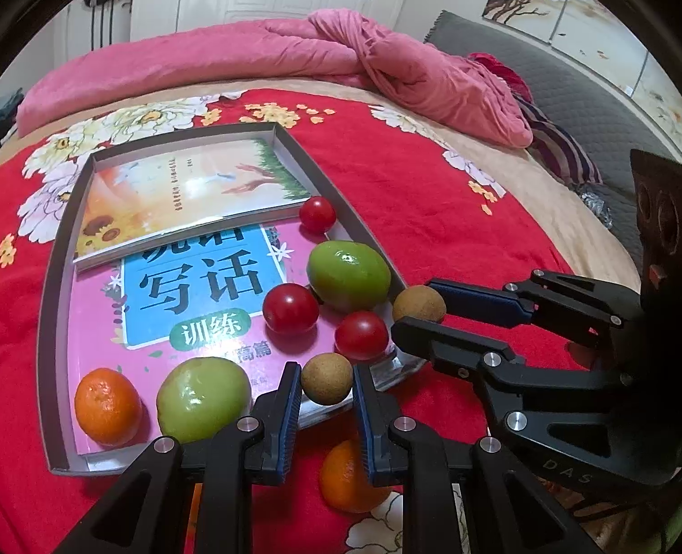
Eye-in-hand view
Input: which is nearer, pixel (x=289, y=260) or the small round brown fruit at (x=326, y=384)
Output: The small round brown fruit at (x=326, y=384) is closer to the camera.
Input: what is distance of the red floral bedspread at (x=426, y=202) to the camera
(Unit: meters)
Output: About 0.290 m from the camera.
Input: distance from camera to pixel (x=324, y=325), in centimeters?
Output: Approximately 17.2 cm.
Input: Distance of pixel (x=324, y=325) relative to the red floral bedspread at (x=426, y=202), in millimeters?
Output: It comes to 194 mm.
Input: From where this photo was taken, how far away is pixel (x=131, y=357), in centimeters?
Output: It's 12.3 cm away.
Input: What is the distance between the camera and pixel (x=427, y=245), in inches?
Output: Close to 9.9 in.
